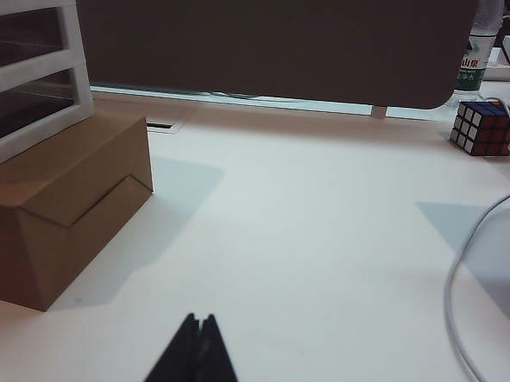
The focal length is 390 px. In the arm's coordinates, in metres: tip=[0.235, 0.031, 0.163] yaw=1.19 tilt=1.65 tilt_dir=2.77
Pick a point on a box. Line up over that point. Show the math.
Box: pixel (53, 209)
Where the gripper would land: below the image
Gap right in the image ≈ -0.121 m
Gap up in the image ≈ 0.163 m
Image right, in the arm's axes = (cos(yaw), sin(yaw)) = (cos(1.19), sin(1.19)) = (0.372, 0.928)
Image up, in the arm's axes = (-sin(yaw), cos(yaw)) = (-0.928, 0.372)
Move = gap right × image right + gap up × image up = -0.121 × (0.372, 0.928) + 0.163 × (-0.928, 0.372) = (-0.196, -0.052) m
Target = tip + move = (0.235, 0.031) + (-0.196, -0.052) = (0.039, -0.021) m
Length of the move = √((-0.196)² + (-0.052)²) = 0.203 m
Lined up already (within 0.02 m)? 0.203 ≥ 0.02, so no
